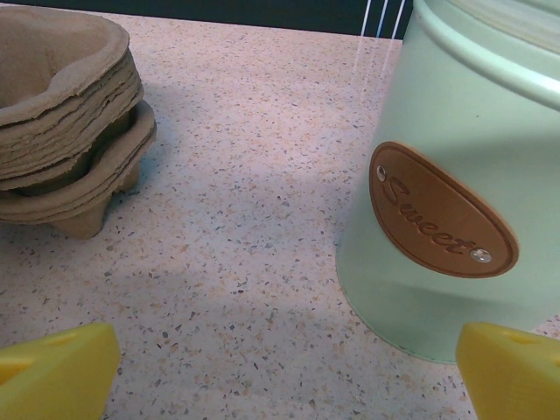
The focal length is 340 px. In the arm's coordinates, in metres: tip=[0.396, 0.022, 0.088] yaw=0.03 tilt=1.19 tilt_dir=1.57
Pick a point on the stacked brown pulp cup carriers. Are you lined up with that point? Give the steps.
Stacked brown pulp cup carriers: at (61, 115)
Spot straight below the gripper: (274, 408)
Gap right in the image ≈ -0.090 m
Gap up in the image ≈ 0.083 m
Image right, in the arm's axes = (cos(yaw), sin(yaw)) = (cos(0.03), sin(0.03)) = (1.000, 0.030)
Image up, in the arm's axes = (-sin(yaw), cos(yaw)) = (-0.030, 1.000)
Move = gap right × image right + gap up × image up = -0.090 × (1.000, 0.030) + 0.083 × (-0.030, 1.000) = (-0.092, 0.080) m
New position = tip + move = (0.396, 0.022) + (-0.092, 0.080) = (0.304, 0.102) m
Length of the move = √((-0.092)² + 0.080²) = 0.122 m
Lined up (within 0.02 m)? 0.122 ≥ 0.02, so no
